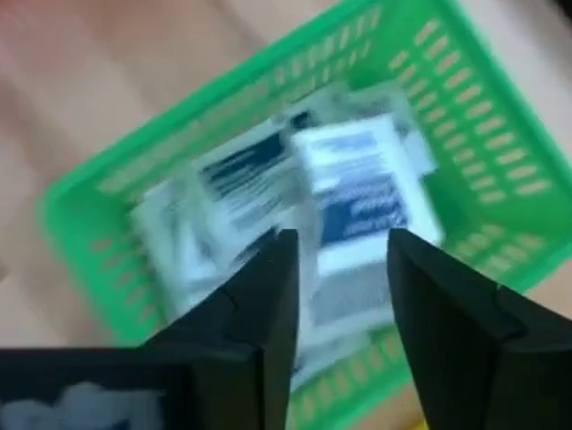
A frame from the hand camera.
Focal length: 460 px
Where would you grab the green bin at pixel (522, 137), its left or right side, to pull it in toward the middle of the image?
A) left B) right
A) left
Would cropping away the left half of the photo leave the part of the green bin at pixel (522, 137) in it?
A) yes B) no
A) yes
